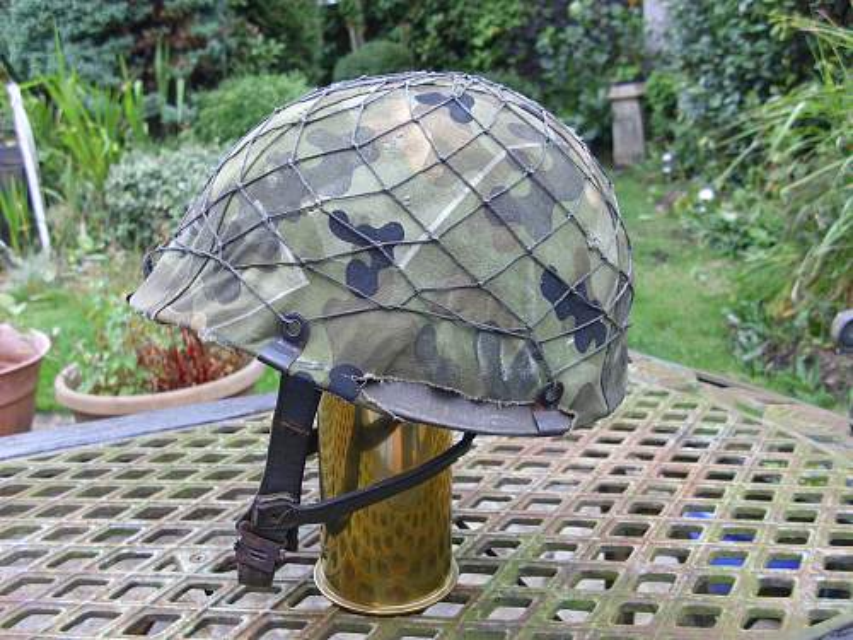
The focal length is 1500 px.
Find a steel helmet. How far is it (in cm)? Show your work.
Position in the image: (406, 272)
Edge pixels: (145, 313), (621, 231)
Size in the image = sqrt((621 - 145)^2 + (313 - 231)^2) = 483 px
True size: about 26.0 cm
Distance from the camera = focal length * true size / size in the image = 1500 * 26.0 / 483 = 80.7 cm
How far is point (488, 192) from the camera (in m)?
0.808
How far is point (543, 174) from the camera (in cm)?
82.6
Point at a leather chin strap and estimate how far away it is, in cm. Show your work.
Position in the image: (287, 487)
Edge pixels: (234, 545), (473, 434)
Size in the image = sqrt((473 - 234)^2 + (545 - 434)^2) = 264 px
True size: about 14.7 cm
Distance from the camera = focal length * true size / size in the image = 1500 * 14.7 / 264 = 83.5 cm
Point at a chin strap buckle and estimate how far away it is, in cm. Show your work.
Position in the image: (256, 557)
Edge pixels: (246, 521), (265, 587)
Size in the image = sqrt((265 - 246)^2 + (587 - 521)^2) = 69 px
True size: about 3.9 cm
Distance from the camera = focal length * true size / size in the image = 1500 * 3.9 / 69 = 84.8 cm
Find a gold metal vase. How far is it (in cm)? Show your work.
Position in the image: (388, 528)
Edge pixels: (367, 410), (398, 613)
Size in the image = sqrt((398 - 367)^2 + (613 - 410)^2) = 205 px
True size: about 12.4 cm
Distance from the camera = focal length * true size / size in the image = 1500 * 12.4 / 205 = 90.7 cm
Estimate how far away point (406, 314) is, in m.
0.785
